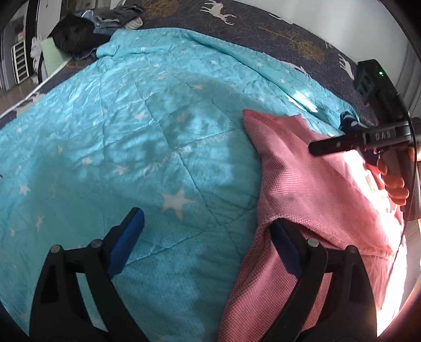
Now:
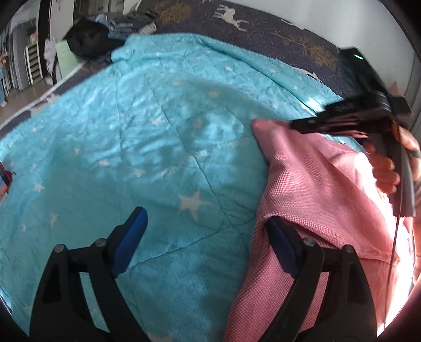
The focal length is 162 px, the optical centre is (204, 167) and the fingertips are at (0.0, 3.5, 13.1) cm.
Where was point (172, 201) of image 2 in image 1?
[155, 200]
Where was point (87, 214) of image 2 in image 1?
[71, 215]
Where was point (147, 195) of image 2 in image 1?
[129, 194]
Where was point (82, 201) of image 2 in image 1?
[66, 202]
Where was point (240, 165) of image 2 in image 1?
[227, 160]
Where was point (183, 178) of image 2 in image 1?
[167, 175]
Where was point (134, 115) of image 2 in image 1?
[117, 110]
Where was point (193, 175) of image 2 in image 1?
[176, 172]
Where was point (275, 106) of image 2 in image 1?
[261, 99]
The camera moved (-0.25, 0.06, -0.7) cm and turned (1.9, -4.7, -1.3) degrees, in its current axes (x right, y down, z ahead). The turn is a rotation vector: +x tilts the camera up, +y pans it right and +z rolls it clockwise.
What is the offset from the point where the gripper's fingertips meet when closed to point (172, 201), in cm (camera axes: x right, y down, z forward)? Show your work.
Same point in image 1: (155, 200)
Lens distortion: small
Without the rotation = (155, 200) rotated by (-1.9, 4.7, 1.3) degrees = (168, 204)
Parallax in x = 168 - 172 = -4 px, too small to triangulate
Depth by eye ≈ 13.8 cm
Right of the camera = (x - centre x) * depth / focal length = (172 - 204) * 13.8 / 162 = -2.7 cm
Down from the camera = (y - centre y) * depth / focal length = (201 - 167) * 13.8 / 162 = 2.9 cm
Offset = (right, down, depth) - fingertips = (-2.7, 2.9, 13.8) - (0.0, 3.5, 13.1) = (-2.7, -0.6, 0.7) cm
Would the fingertips close on that exact spot? maybe
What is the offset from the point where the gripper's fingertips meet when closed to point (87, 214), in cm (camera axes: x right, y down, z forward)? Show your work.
Same point in image 1: (71, 215)
Lens distortion: too large to triangulate
Depth by eye ≈ 14.0 cm
Right of the camera ≈ -13.1 cm
Down from the camera ≈ 5.2 cm
Offset = (right, down, depth) - fingertips = (-13.1, 5.2, 14.0) - (0.0, 3.5, 13.1) = (-13.1, 1.7, 0.9) cm
Would the fingertips close on that exact spot? no
